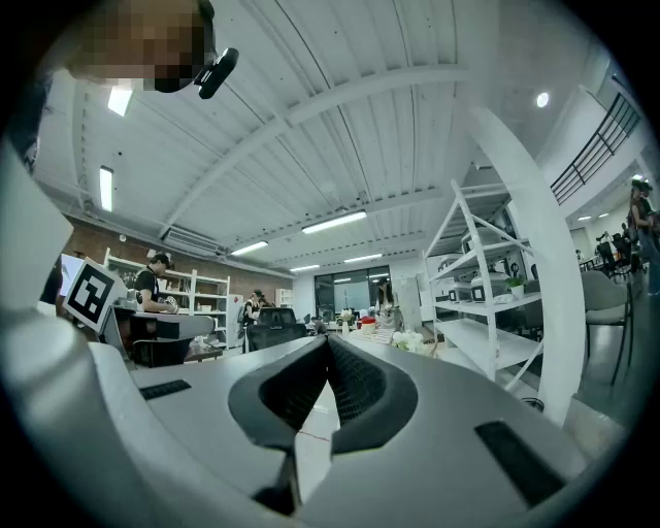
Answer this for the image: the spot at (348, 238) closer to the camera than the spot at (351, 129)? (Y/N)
N
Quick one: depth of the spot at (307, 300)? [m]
Around 5.34 m
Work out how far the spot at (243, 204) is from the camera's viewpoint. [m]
Around 2.51 m
